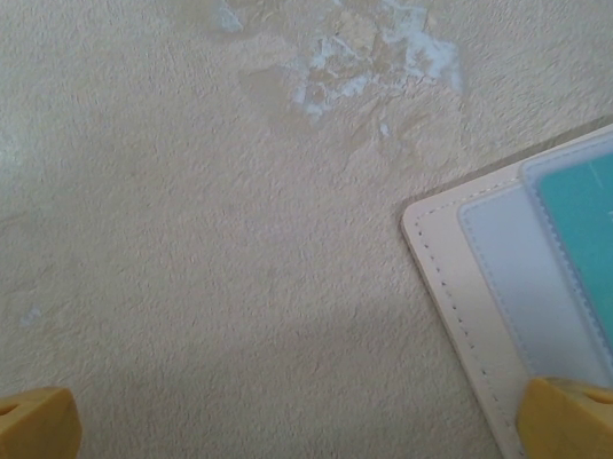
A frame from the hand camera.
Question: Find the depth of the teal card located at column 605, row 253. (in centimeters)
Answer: Somewhere near 9.9cm.

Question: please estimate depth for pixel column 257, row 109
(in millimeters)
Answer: Estimated at 111mm.

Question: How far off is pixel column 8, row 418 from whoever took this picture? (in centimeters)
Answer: Its depth is about 7.4cm.

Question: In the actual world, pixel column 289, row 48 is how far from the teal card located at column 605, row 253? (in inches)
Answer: They're about 3.5in apart.

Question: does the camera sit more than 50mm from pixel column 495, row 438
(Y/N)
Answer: Y

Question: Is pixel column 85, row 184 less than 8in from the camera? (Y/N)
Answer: Y

